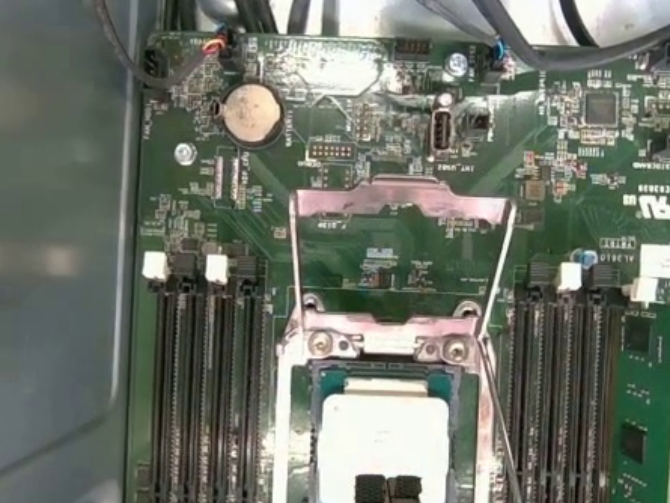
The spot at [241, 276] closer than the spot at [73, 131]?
No
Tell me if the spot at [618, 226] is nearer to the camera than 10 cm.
No
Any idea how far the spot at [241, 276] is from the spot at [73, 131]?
Roughly 6.6 cm
